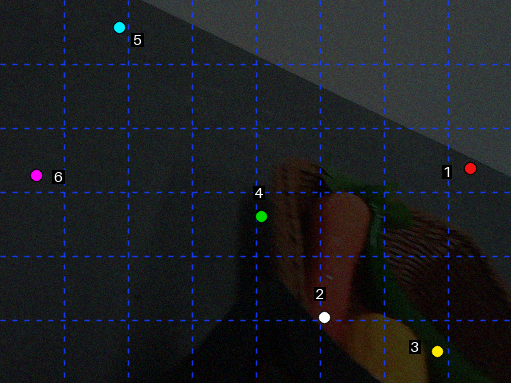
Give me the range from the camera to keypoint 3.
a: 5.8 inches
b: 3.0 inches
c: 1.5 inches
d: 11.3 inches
d
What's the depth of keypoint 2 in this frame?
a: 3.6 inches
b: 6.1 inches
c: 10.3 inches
c
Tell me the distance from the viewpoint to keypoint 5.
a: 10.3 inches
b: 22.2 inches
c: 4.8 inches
b
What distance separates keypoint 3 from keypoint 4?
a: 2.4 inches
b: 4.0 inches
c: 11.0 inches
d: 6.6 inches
d
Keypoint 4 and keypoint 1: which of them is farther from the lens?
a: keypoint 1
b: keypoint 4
a
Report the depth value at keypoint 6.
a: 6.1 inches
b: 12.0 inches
b
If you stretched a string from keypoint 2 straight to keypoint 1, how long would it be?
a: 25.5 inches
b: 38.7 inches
a
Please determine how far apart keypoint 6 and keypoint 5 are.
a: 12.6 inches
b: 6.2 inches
a
